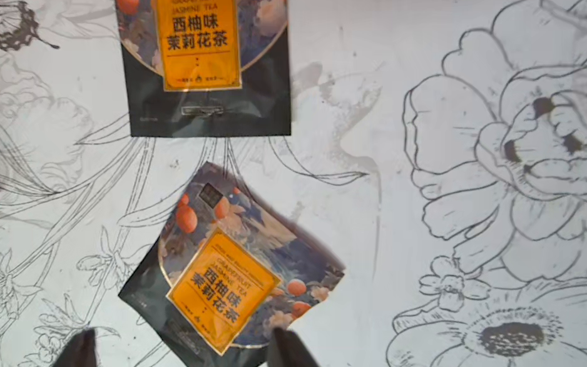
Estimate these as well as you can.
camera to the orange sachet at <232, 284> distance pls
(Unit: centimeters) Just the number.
20.7
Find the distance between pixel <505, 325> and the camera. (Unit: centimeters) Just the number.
21.6
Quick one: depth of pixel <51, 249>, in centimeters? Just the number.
21.6
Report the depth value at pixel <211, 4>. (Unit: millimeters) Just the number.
172
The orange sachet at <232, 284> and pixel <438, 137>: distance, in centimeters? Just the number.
10.8
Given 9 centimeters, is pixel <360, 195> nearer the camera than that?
no
